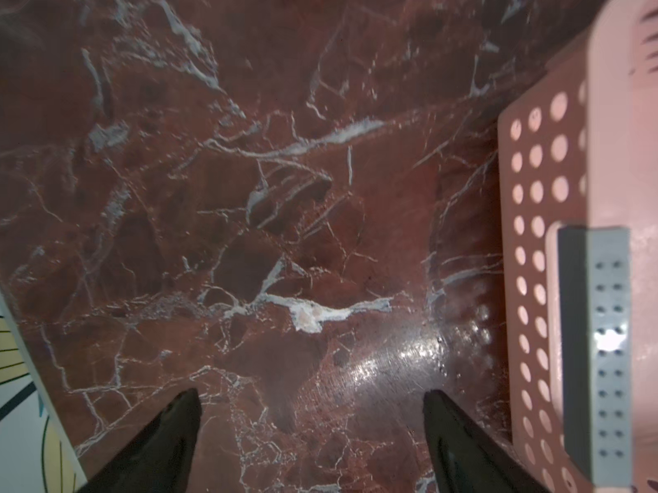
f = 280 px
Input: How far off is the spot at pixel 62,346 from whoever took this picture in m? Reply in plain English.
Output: The depth of the spot at pixel 62,346 is 0.203 metres.
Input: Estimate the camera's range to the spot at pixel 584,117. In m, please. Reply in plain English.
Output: The spot at pixel 584,117 lies at roughly 0.090 metres from the camera.
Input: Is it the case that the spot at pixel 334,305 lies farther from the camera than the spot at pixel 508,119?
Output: yep
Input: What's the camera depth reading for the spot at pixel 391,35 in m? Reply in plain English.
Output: From where the picture was taken, the spot at pixel 391,35 is about 0.165 metres away.
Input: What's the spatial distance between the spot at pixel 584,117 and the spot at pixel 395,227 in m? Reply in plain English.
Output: The actual distance between the spot at pixel 584,117 and the spot at pixel 395,227 is close to 0.097 metres.
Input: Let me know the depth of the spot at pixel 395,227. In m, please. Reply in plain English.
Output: The z-distance from the camera to the spot at pixel 395,227 is 0.176 metres.
